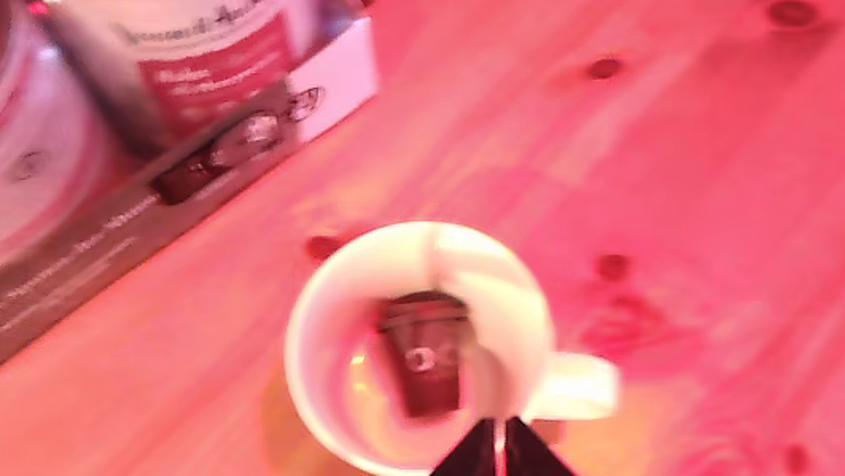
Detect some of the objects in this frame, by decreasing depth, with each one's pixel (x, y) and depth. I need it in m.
- small dark brown object: [605, 67]; 0.360 m
- small dark brown object: [613, 266]; 0.324 m
- small dark brown object: [317, 247]; 0.315 m

